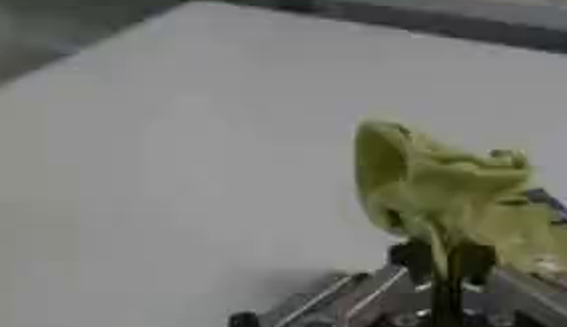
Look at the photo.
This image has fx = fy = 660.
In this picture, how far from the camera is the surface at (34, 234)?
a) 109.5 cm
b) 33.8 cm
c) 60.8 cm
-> b
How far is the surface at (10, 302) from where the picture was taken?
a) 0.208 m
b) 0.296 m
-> b
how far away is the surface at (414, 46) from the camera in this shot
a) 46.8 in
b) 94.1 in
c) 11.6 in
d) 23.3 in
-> d
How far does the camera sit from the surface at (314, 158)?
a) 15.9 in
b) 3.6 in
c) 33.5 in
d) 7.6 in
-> a
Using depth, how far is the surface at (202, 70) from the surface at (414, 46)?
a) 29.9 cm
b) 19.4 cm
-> b
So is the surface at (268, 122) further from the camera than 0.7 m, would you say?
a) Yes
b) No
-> b
